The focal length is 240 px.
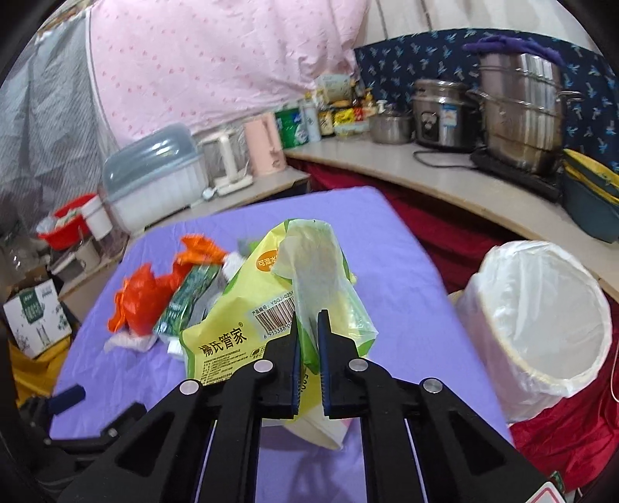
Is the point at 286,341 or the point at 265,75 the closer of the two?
the point at 286,341

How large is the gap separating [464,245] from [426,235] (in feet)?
0.367

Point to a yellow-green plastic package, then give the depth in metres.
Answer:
(247, 309), 0.147 metres

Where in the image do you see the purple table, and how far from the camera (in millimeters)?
[387,263], 347 millimeters

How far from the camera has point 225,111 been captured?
2.759ft

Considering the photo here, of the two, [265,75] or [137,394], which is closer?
[137,394]

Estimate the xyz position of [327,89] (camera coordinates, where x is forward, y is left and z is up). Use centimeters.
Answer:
(102.5, -8.4, 88.8)

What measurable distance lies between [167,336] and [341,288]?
22.2 centimetres

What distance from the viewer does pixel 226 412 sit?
0.053 m

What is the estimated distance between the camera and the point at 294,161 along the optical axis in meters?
0.946

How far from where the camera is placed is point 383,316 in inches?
10.74

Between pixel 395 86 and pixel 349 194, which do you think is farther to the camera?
pixel 395 86

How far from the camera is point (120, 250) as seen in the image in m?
0.620

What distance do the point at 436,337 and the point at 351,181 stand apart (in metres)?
0.591

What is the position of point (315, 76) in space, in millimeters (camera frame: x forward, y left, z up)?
(998, -24, 967)

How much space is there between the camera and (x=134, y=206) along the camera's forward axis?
2.076 ft

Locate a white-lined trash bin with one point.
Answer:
(541, 309)

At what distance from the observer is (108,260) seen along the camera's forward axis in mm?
591

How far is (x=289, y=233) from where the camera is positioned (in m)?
0.144

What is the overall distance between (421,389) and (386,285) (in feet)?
0.847
